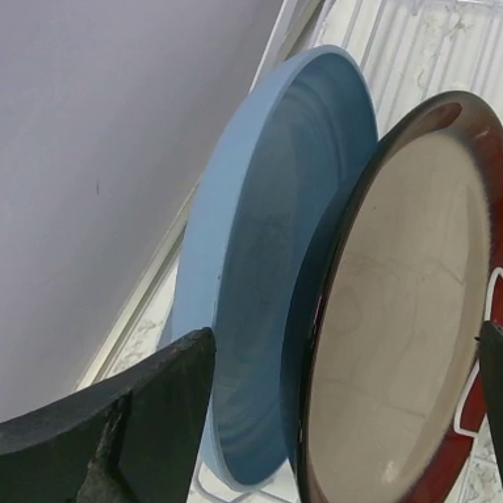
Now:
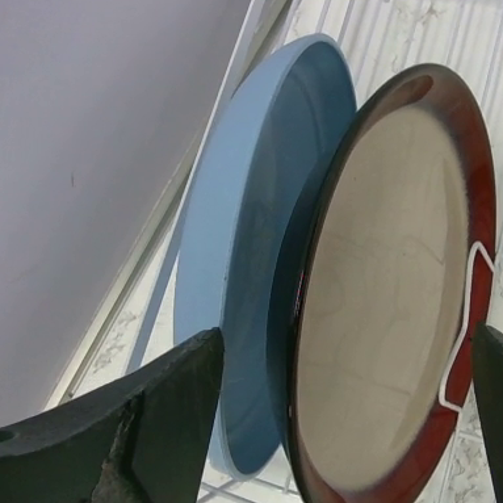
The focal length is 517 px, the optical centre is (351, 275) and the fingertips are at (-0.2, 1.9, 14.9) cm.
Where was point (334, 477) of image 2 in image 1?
[341, 502]
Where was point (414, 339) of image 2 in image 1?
[430, 363]
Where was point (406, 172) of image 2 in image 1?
[428, 199]
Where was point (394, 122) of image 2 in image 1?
[420, 148]
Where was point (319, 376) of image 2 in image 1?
[333, 393]
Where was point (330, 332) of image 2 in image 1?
[346, 350]
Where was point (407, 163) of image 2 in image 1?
[430, 190]
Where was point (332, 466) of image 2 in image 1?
[340, 490]
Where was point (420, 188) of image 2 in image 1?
[443, 212]
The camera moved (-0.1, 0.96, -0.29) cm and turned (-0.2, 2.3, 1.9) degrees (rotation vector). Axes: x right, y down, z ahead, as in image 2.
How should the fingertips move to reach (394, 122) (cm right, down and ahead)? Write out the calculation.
Match in image 1: (420, 148)
Lens distortion: small
Without the rotation = (420, 148) rotated by (0.2, -2.3, -1.9) degrees = (395, 145)
Shift in y = 145 − 122 = 23 px
Pixels from centre = 145 − 275 = -130 px
Depth = (focal length × move down − pixels from centre × move ahead) ÷ shift = (517 × 0.96 − (-130) × (-0.29)) ÷ 23 = (496.32 − 37.7) ÷ 23 = 458.62 ÷ 23 = 19.9 cm
Right of the camera = (x − centre x) × depth ÷ focal length = (394 − 351) × 19.9 ÷ 517 = 1.7 cm
Down from the camera = (y − centre y) × depth ÷ focal length = (122 − 275) × 19.9 ÷ 517 = -5.9 cm
From the fingertips = (right, down, depth) − fingertips = (1.7, -5.9, 19.9) − (-0.2, 1.9, 14.9) = (1.9, -7.8, 5.0) cm
If I closed now, would that point be between the fingertips? no
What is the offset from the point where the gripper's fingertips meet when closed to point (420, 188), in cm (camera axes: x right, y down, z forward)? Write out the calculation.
Match in image 1: (443, 212)
Lens distortion: small
Without the rotation = (443, 212) rotated by (0.2, -2.3, -1.9) degrees = (420, 208)
Shift in y = 208 − 188 = 20 px
Pixels from centre = 208 − 275 = -67 px
Depth = (focal length × move down − pixels from centre × move ahead) ÷ shift = (517 × 0.96 − (-67) × (-0.29)) ÷ 20 = (496.32 − 19.43) ÷ 20 = 476.89 ÷ 20 = 23.8 cm
Right of the camera = (x − centre x) × depth ÷ focal length = (420 − 351) × 23.8 ÷ 517 = 3.2 cm
Down from the camera = (y − centre y) × depth ÷ focal length = (188 − 275) × 23.8 ÷ 517 = -4.0 cm
From the fingertips = (right, down, depth) − fingertips = (3.2, -4.0, 23.8) − (-0.2, 1.9, 14.9) = (3.4, -5.9, 8.9) cm
If I closed now, would that point be between the fingertips? no
